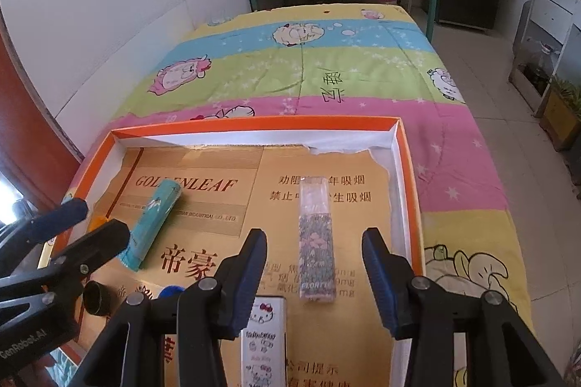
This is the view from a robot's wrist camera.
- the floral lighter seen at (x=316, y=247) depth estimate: 5in.
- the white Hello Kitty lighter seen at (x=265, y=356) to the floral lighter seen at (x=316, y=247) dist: 3in.
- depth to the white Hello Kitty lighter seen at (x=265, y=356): 4in.
